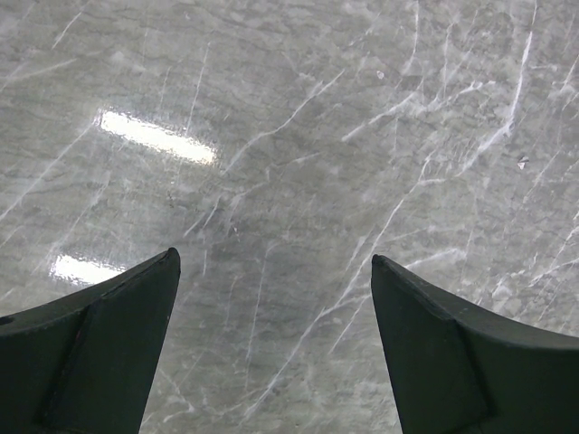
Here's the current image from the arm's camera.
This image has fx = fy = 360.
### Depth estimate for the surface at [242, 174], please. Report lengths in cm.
27.6 cm

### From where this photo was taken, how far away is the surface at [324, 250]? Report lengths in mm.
301 mm

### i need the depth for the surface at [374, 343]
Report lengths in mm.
323 mm

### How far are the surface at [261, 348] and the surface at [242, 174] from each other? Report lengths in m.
0.144 m

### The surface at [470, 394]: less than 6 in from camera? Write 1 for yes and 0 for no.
1

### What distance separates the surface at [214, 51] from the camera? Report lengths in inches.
10.4 in

